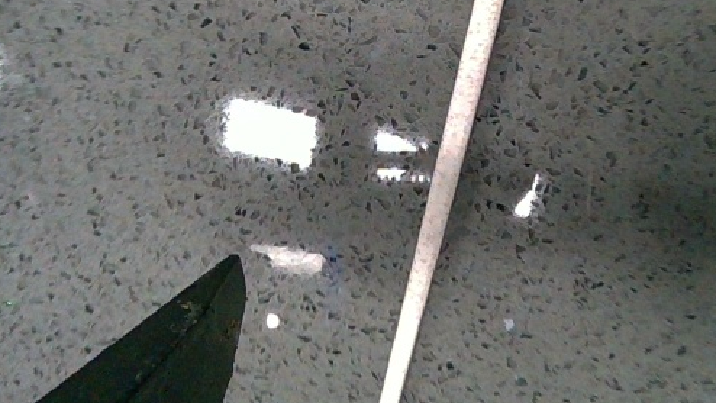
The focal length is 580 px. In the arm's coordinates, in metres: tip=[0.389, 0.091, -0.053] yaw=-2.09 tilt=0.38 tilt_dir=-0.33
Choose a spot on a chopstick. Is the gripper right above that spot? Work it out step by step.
Chopstick: pixel (464, 105)
Where the gripper would land: (469, 200)
Gap right in the image ≈ -0.002 m
Gap up in the image ≈ 0.025 m
Image right, in the arm's axes = (cos(yaw), sin(yaw)) = (cos(-2.09), sin(-2.09)) = (-0.496, -0.868)
Image up, in the arm's axes = (-sin(yaw), cos(yaw)) = (0.868, -0.496)
Move = gap right * image right + gap up * image up = -0.002 * (-0.496, -0.868) + 0.025 * (0.868, -0.496) = (0.023, -0.011) m
New position = tip + move = (0.389, 0.091) + (0.023, -0.011) = (0.412, 0.080) m
Length of the move = sqrt(0.023^2 + (-0.011)^2) = 0.025 m
Lined up (within 0.02 m)? 0.025 >= 0.02, so no
